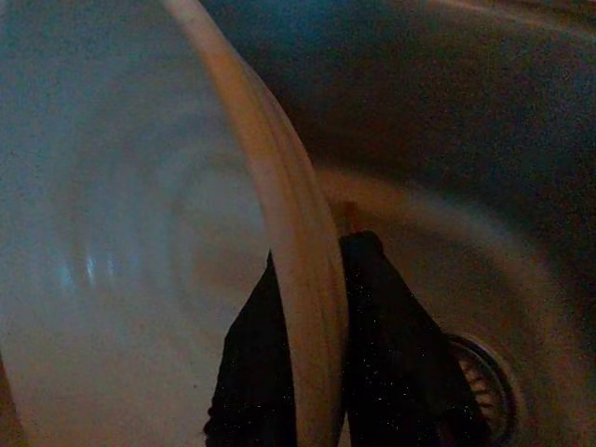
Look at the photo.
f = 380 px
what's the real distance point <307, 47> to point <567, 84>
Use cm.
17.3
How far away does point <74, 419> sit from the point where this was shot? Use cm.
14.6
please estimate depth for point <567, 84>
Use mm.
238
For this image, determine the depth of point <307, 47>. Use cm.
26.7
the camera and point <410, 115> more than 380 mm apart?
no
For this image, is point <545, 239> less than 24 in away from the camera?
yes
